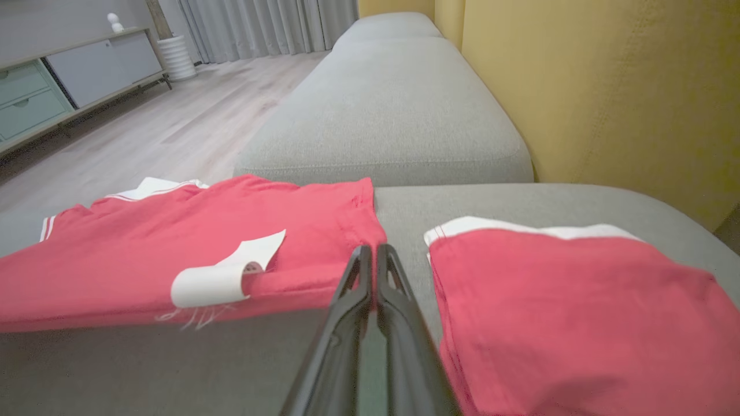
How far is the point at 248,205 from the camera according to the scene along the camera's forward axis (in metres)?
0.283

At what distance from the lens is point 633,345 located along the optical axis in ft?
0.447

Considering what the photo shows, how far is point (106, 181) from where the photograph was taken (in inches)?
49.98

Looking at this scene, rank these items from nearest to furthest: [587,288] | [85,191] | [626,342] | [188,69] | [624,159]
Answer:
[626,342] < [587,288] < [624,159] < [85,191] < [188,69]

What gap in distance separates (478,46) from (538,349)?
1.041 metres

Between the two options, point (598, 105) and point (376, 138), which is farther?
point (376, 138)

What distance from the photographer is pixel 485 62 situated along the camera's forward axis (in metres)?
0.828

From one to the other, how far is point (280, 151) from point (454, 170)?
30.5 cm

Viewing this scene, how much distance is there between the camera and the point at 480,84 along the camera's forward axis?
69.9cm

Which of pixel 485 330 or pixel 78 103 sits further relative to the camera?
pixel 78 103

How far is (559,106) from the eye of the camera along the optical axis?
429 mm

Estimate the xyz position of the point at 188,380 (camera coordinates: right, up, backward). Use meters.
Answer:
(-0.116, -0.096, -0.178)

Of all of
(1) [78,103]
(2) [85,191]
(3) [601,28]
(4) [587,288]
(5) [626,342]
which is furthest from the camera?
(1) [78,103]

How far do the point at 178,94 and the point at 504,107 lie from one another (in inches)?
105.86

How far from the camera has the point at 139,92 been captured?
98.86 inches

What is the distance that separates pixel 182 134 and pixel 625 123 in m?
1.915

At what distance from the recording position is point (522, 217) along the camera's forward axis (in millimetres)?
287

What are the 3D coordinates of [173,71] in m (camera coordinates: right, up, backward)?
(-1.851, 1.499, -2.611)

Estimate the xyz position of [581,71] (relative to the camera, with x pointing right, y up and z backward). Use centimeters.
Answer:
(29.0, 21.9, -37.9)

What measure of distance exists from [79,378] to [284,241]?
0.166 m

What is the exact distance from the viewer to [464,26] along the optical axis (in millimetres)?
1145

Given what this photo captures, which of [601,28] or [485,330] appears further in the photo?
[601,28]

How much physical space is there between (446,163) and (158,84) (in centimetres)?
331.2
